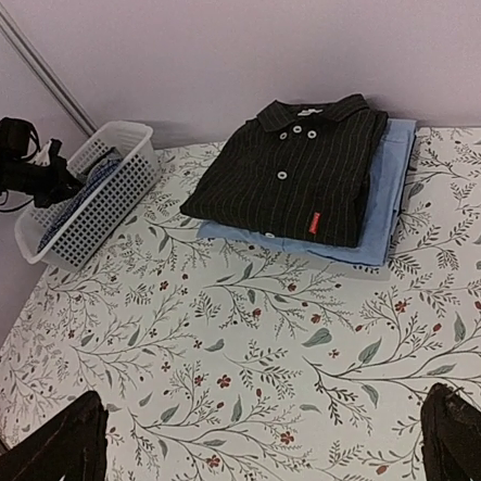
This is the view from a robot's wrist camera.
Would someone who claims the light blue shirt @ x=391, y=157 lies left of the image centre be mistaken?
yes
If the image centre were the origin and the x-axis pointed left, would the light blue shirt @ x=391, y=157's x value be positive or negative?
negative
